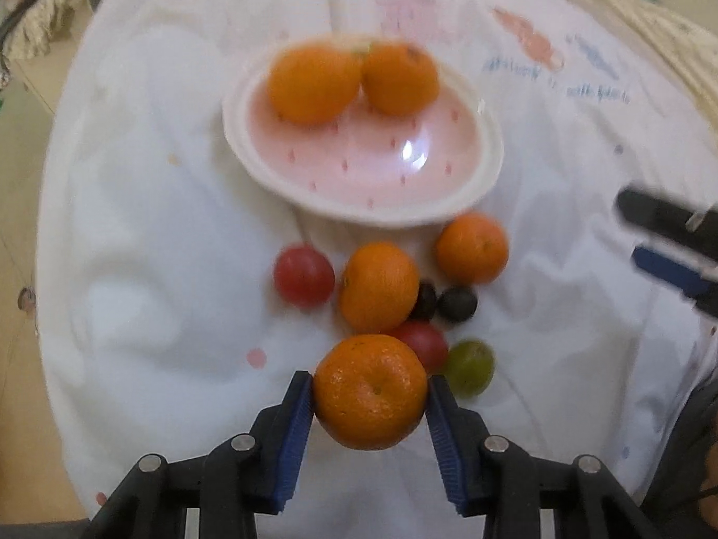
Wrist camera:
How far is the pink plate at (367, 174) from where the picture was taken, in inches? 8 in
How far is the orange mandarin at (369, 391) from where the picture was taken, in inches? 4 in
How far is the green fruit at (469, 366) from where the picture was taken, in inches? 6 in
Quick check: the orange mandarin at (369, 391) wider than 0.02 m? yep
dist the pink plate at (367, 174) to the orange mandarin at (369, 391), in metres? 0.16 m
